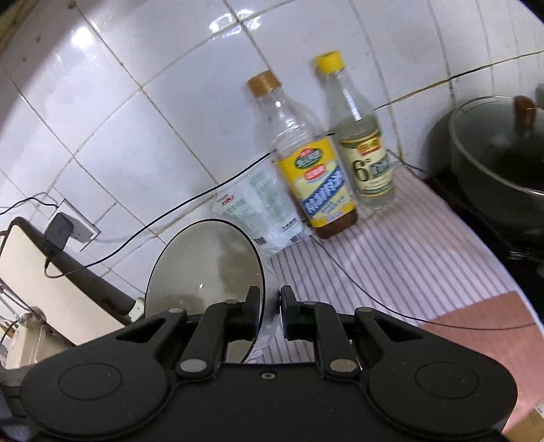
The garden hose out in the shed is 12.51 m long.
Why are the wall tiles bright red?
They're white, not red.

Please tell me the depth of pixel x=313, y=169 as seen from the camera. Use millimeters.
296

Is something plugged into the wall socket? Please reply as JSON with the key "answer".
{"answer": "yes"}

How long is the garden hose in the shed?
12.51 m

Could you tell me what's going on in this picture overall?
A black gripper holds a pale, round object over a kitchen counter with a striped covering. Behind it are two bottles and a plastic packet against a white tiled wall, with a dark cable running across. A lidded pot sits on the right, and a cream-coloured appliance stands by a wall socket on the left.

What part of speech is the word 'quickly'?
An adverb

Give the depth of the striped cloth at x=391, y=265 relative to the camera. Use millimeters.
287

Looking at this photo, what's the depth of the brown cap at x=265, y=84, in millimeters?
254

